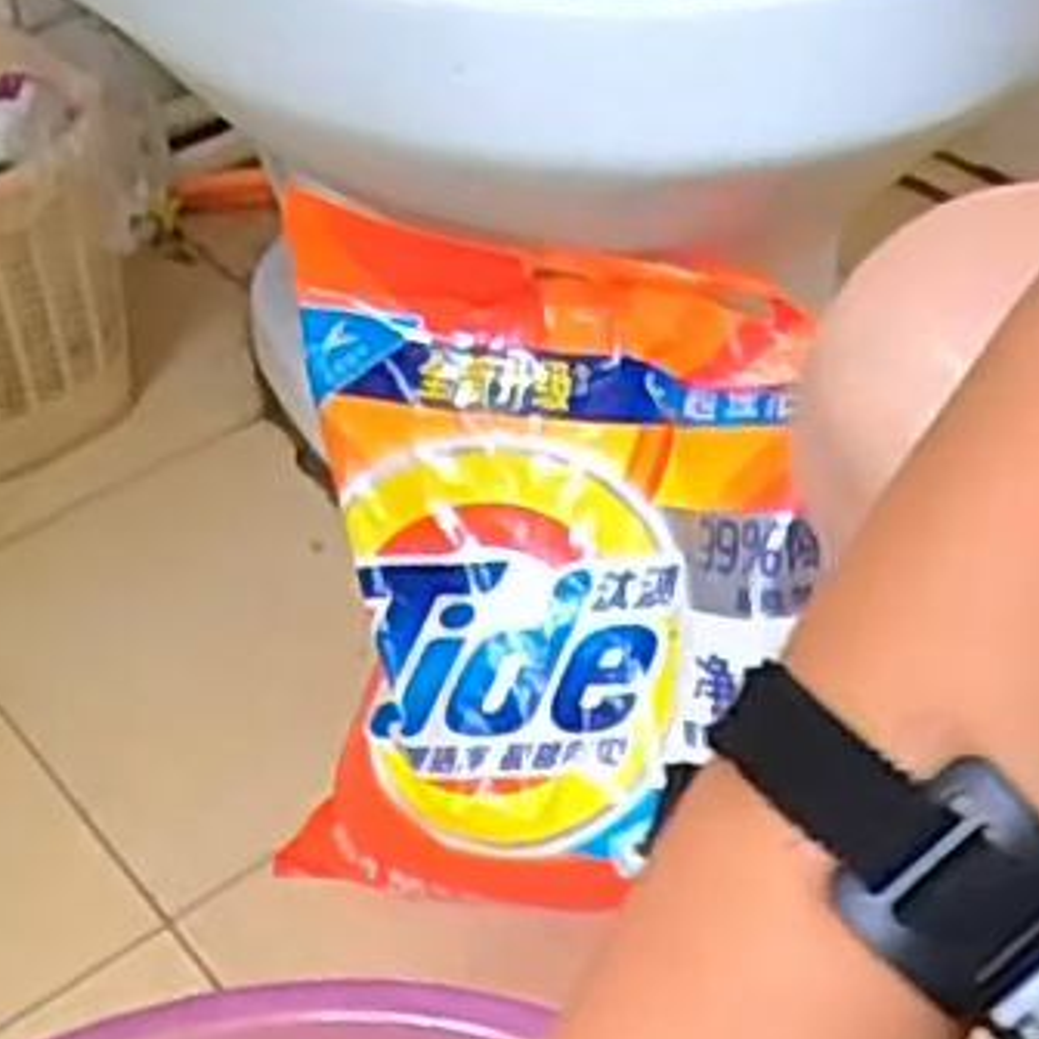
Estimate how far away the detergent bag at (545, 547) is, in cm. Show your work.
Endpoints: (545, 250), (545, 907)
Actual size ≈ 27.7 cm
Size in the image = 907 − 250 = 657 px
Focal length ≈ 1810 px
Depth = focal length × actual size / size in the image = 1810 × 27.7 / 657 = 76.3 cm
